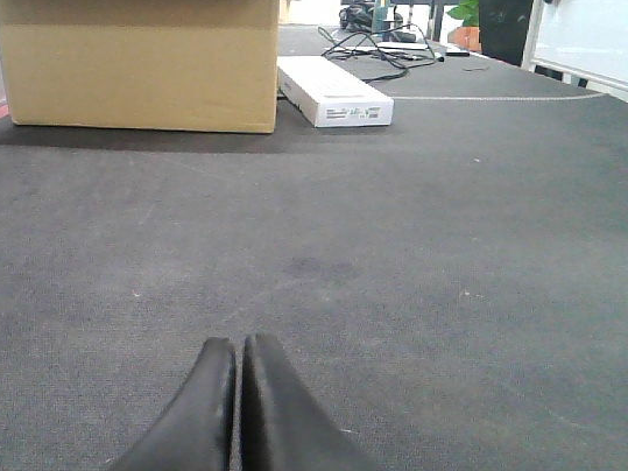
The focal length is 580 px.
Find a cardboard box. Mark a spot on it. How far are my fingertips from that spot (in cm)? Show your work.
Where the fingertips would meet: at (243, 375), depth ≈ 12.0 cm
Cardboard box: at (140, 53), depth ≈ 93.2 cm
Ahead = object depth - fingertip depth = 93.2 - 12.0 = 81.2 cm
Right of the fingertips ≈ -16.4 cm
Down from the fingertips ≈ -31.6 cm
Total distance = sqrt(ahead^2 + right^2 + down^2) = sqrt(81.2^2 + (-16.4)^2 + (-31.6)^2) = 88.7 cm
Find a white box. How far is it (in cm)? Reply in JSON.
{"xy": [336, 91], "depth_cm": 109.6}
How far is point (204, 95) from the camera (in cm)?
95.8
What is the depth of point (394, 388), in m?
0.38
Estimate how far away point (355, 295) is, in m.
0.48
